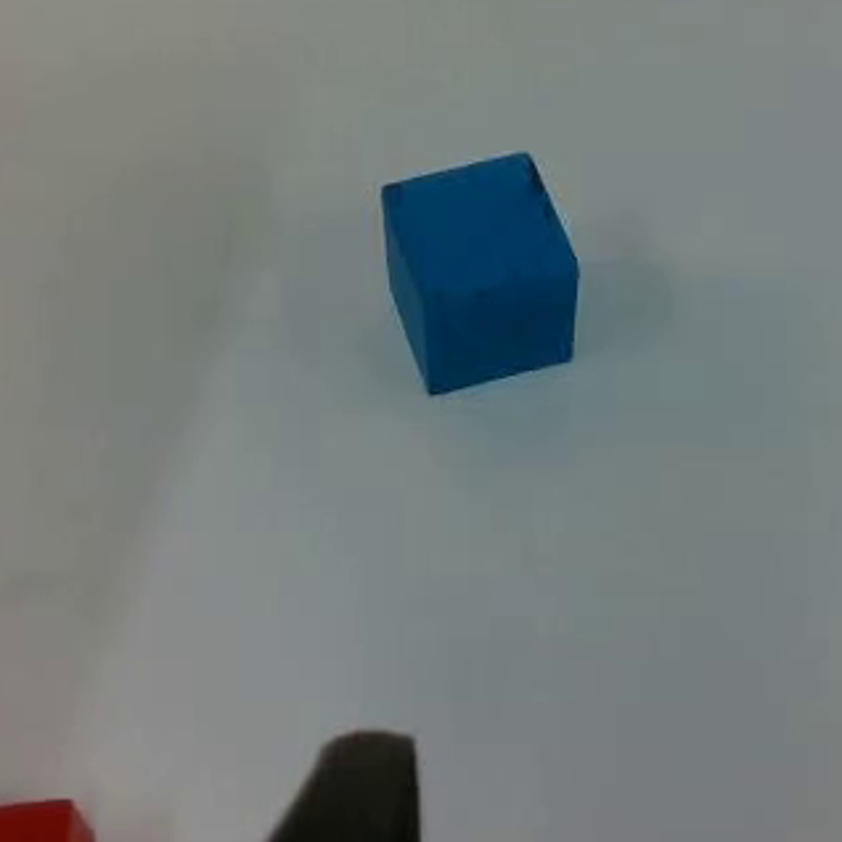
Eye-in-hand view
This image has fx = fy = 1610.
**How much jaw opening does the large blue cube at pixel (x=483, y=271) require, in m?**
About 0.060 metres

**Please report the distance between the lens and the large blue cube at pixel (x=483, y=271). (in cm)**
About 48.0 centimetres

